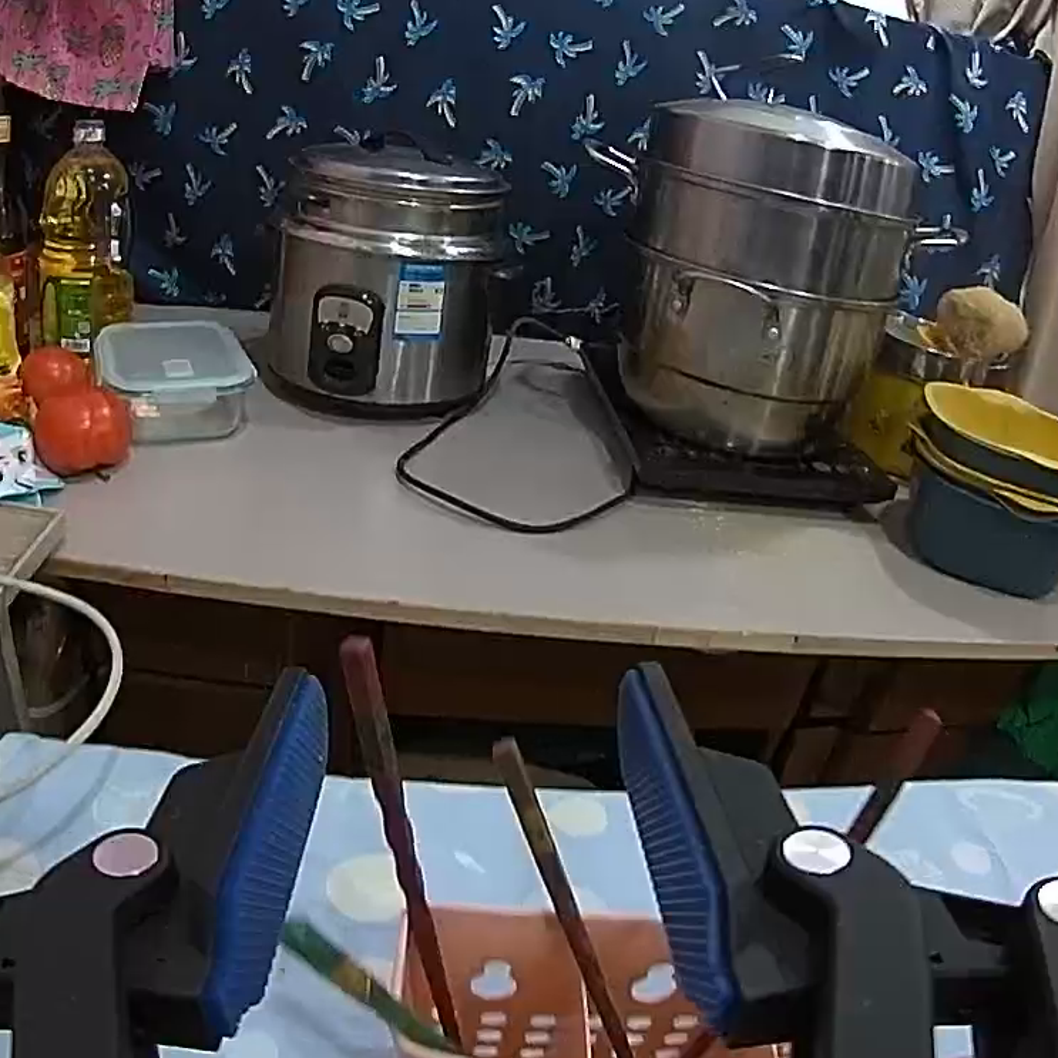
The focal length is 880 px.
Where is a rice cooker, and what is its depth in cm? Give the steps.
Pixel: (392, 237)
Edge pixels: (277, 257), (492, 296)
Apparent span = √((492 − 277)² + (296 − 257)²) = 219 px
Actual span ≈ 22.2 cm
Depth = focal length × actual span ÷ apparent span = 880 × 22.2 ÷ 219 = 89.2 cm
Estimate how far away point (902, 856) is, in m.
0.456
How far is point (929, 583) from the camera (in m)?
0.734
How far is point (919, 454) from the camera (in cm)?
76.3
